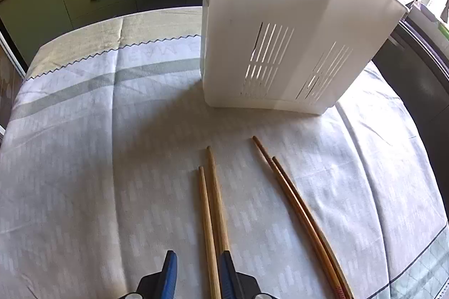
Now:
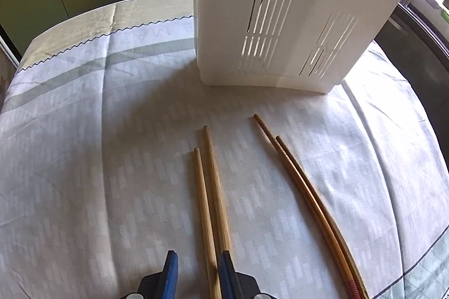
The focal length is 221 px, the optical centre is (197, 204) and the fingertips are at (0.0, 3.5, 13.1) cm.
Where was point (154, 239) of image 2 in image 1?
[161, 248]
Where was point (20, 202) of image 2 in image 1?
[31, 210]
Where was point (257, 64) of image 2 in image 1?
[258, 88]
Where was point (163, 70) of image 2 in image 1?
[169, 89]
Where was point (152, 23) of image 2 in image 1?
[159, 41]
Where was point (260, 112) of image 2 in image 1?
[258, 133]
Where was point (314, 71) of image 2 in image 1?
[310, 94]
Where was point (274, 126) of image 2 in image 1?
[271, 147]
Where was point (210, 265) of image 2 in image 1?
[211, 272]
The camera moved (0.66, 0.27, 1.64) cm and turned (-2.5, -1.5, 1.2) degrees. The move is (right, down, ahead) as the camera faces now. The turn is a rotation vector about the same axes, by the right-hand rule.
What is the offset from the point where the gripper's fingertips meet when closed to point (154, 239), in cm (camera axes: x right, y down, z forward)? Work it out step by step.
In image 1: (161, 248)
Lens distortion: small
With the camera's turn undone = (161, 248) rotated by (2.5, 1.5, -1.2) degrees = (168, 239)
Disparity in x = 168 - 154 = 14 px
Pixels from centre = 168 - 197 = -29 px
Depth = (focal length * move right - pixels from centre * move ahead) / disparity = (221 * 0.66 - (-29) * 1.64) / 14 = (145.86 - (-47.56)) / 14 = 193.42 / 14 = 13.8 cm
Right of the camera = (x - centre x) * depth / focal length = (154 - 197) * 13.8 / 221 = -2.7 cm
Down from the camera = (y - centre y) * depth / focal length = (239 - 204) * 13.8 / 221 = 2.2 cm
From the fingertips = (right, down, depth) - fingertips = (-2.7, 2.2, 13.8) - (0.0, 3.5, 13.1) = (-2.7, -1.3, 0.7) cm
Is that point where the fingertips would close? maybe
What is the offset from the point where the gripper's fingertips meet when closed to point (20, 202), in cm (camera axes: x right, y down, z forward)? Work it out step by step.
In image 1: (31, 210)
Lens distortion: too large to triangulate
Depth by eye ~ 14.0 cm
Right of the camera ~ -14.7 cm
Down from the camera ~ -0.1 cm
From the fingertips = (right, down, depth) - fingertips = (-14.7, -0.1, 14.0) - (0.0, 3.5, 13.1) = (-14.7, -3.6, 0.9) cm
Is that point where the fingertips would close? no
